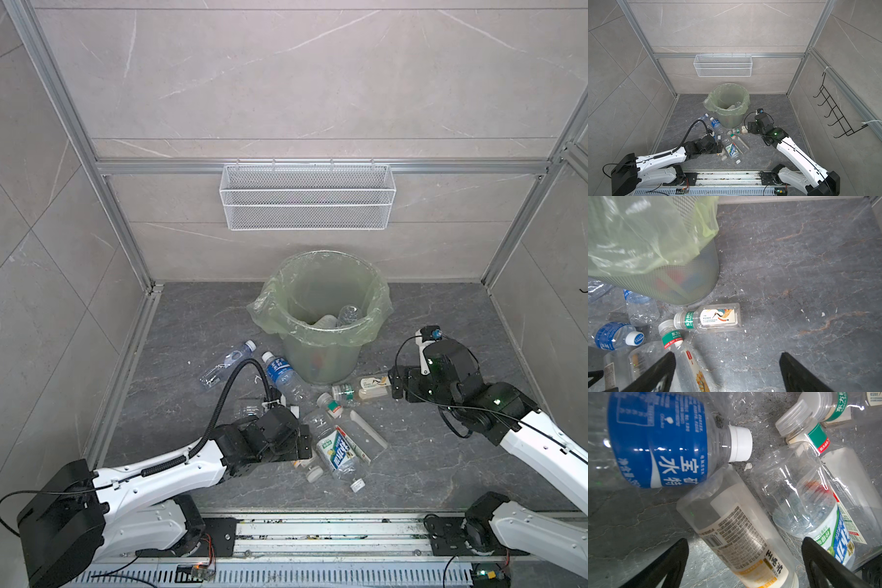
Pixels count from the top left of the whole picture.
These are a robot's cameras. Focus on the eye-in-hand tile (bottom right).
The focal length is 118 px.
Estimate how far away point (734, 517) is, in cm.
8.8
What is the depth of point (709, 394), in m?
0.135
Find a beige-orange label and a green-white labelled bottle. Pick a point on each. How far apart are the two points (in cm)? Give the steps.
Beige-orange label: pixel (737, 528), depth ≈ 8.9 cm
Green-white labelled bottle: pixel (814, 507), depth ≈ 11.5 cm
Gap across the image ≈ 7.4 cm
Depth gap = 11.5 - 8.9 = 2.6 cm
Straight-line distance = √(gap across the image² + depth gap²) = √(7.4² + 2.6²) = 7.8 cm
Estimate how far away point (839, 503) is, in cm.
14.7
